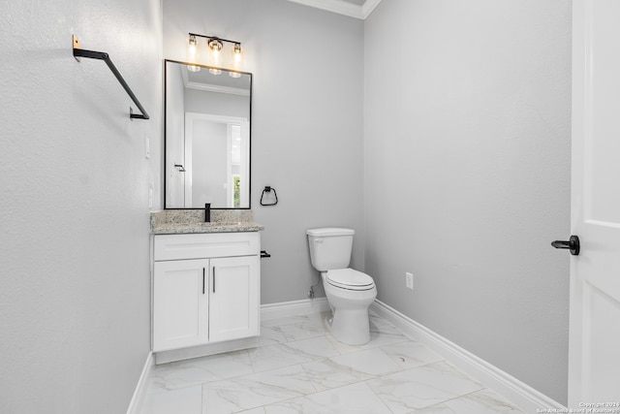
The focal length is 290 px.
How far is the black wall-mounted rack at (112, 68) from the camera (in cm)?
71.0
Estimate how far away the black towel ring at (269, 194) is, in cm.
244.1
